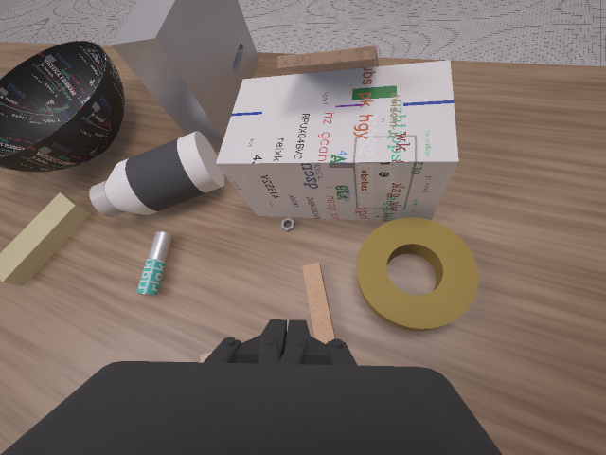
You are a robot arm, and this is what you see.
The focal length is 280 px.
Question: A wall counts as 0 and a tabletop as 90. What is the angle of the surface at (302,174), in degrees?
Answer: roughly 0°

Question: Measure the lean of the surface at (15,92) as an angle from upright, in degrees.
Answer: roughly 13°

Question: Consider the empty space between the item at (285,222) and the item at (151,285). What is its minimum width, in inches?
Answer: roughly 3.7 inches

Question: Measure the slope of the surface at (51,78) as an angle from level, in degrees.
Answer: roughly 67°

